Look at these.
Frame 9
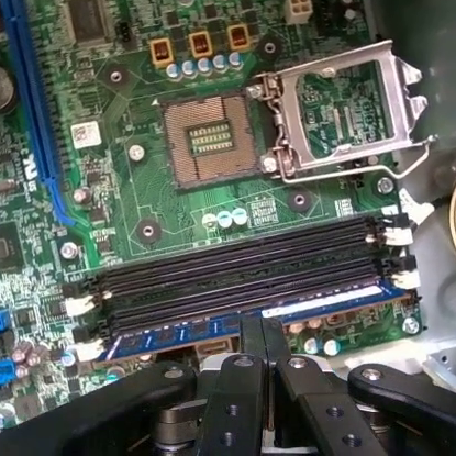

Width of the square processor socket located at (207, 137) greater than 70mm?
No.
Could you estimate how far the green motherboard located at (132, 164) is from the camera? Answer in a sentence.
I'd say 210mm.
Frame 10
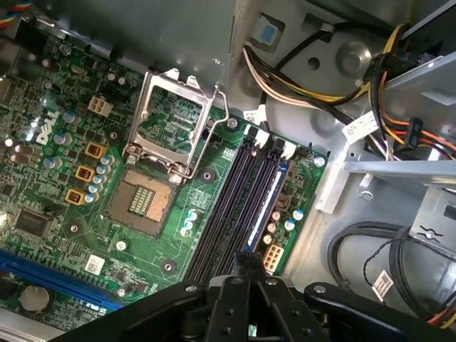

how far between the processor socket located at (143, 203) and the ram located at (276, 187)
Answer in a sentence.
The distance is about 98mm.
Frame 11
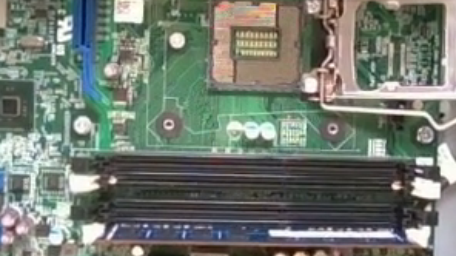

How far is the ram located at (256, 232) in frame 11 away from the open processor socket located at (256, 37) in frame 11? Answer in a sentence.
It's about 87mm.
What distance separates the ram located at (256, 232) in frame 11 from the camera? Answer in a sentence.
It's 266mm away.
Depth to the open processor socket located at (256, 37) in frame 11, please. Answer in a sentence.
It's about 279mm away.
